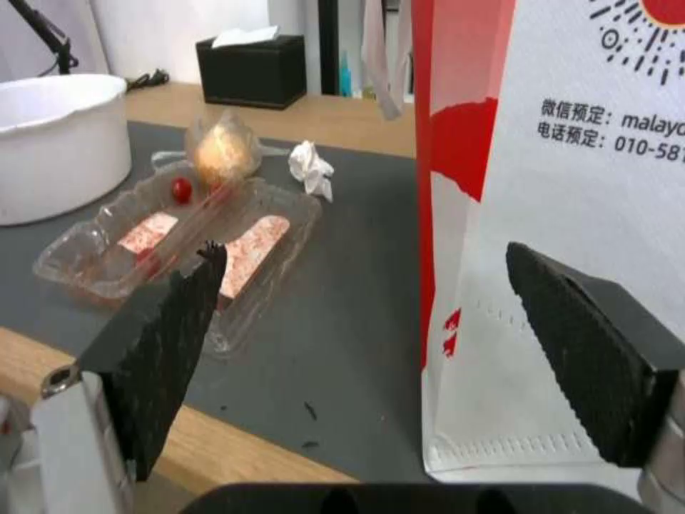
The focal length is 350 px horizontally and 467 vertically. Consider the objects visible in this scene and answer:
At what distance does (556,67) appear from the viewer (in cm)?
11.8

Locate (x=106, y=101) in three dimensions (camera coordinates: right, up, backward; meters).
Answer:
(-0.303, 0.148, -0.438)

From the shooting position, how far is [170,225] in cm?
39.5

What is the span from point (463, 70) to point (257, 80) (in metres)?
0.673

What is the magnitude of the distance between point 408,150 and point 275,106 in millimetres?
333

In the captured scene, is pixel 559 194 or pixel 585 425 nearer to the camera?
pixel 585 425

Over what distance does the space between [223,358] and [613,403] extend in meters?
0.259

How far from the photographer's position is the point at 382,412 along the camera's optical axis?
0.794ft

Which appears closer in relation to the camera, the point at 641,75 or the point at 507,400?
the point at 641,75

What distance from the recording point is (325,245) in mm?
383

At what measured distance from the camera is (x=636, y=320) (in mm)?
80

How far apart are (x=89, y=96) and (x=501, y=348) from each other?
25.31 inches

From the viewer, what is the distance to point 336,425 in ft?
0.777

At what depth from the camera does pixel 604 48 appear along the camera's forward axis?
110mm

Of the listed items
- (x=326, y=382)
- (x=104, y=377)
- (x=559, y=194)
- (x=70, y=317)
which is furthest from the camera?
(x=70, y=317)

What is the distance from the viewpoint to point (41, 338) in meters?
0.299

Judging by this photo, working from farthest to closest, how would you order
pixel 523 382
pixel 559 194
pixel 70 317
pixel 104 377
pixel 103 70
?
pixel 103 70
pixel 70 317
pixel 523 382
pixel 559 194
pixel 104 377

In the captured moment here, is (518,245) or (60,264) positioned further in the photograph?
(60,264)

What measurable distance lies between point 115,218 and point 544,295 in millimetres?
400

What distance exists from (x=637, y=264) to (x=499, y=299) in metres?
0.049

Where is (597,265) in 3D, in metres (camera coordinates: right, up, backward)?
(0.093, -0.003, -0.127)

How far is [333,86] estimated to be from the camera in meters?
0.971

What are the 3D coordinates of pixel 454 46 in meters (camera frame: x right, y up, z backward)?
(0.047, 0.068, -0.149)
